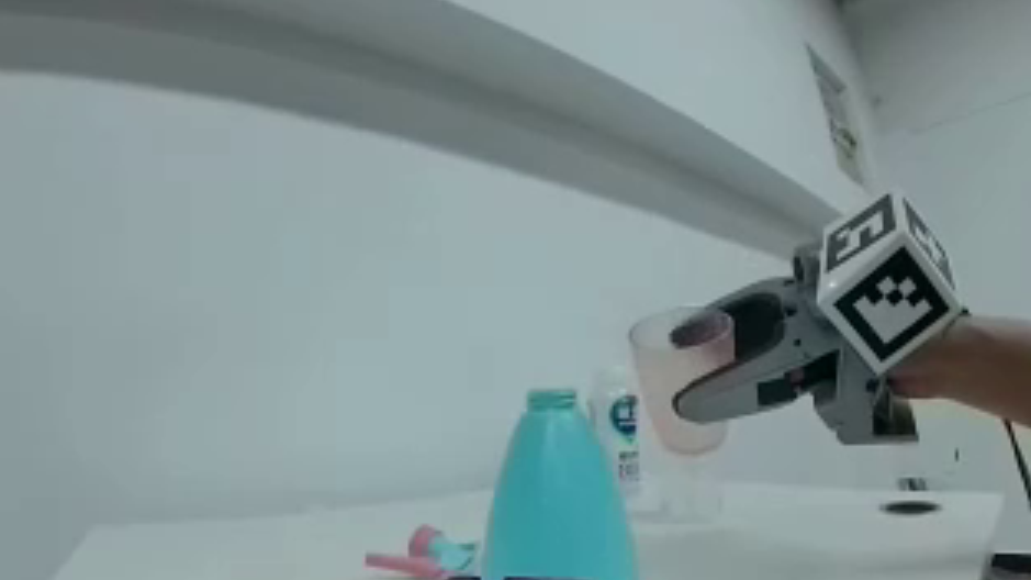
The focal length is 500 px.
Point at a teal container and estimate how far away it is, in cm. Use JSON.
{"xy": [555, 525], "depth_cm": 21.5}
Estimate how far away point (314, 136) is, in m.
0.708
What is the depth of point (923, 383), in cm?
26.9
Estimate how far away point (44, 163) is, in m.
0.495
